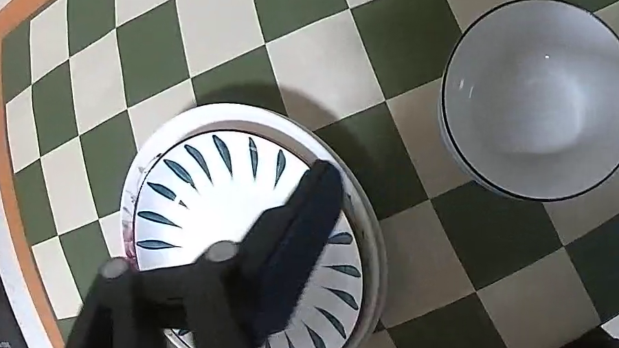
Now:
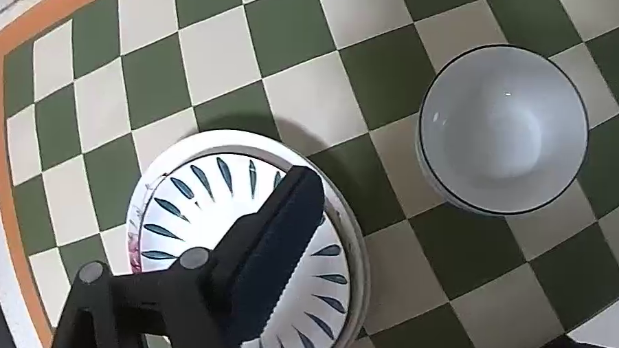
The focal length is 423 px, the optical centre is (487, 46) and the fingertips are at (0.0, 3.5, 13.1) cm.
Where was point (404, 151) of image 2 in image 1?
[426, 123]
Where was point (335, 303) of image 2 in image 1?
[346, 296]
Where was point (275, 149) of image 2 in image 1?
[279, 124]
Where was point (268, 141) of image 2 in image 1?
[271, 115]
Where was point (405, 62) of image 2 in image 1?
[426, 21]
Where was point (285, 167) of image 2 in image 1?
[291, 147]
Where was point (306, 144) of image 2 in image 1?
[313, 117]
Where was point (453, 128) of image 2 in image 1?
[481, 96]
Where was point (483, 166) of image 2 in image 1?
[515, 140]
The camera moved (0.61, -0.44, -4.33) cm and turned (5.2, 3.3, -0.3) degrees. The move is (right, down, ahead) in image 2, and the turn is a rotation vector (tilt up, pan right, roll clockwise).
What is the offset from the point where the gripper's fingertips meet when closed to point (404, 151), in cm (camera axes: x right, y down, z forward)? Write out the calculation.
Match in image 1: (426, 123)
Lens distortion: too large to triangulate
Estimated depth ≈ 32.9 cm
Right of the camera ≈ -6.6 cm
Down from the camera ≈ 8.4 cm
From the fingertips = (right, down, depth) - fingertips = (-6.6, 8.4, 32.9) - (0.0, 3.5, 13.1) = (-6.6, 4.9, 19.8) cm
Would closing now pinch that exact spot? no
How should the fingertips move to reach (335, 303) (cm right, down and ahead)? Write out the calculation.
Match in image 1: (346, 296)
Lens distortion: too large to triangulate
Estimated depth ≈ 24.4 cm
Right of the camera ≈ -10.7 cm
Down from the camera ≈ 18.0 cm
From the fingertips = (right, down, depth) - fingertips = (-10.7, 18.0, 24.4) - (0.0, 3.5, 13.1) = (-10.7, 14.5, 11.3) cm
Would closing now pinch that exact spot? no
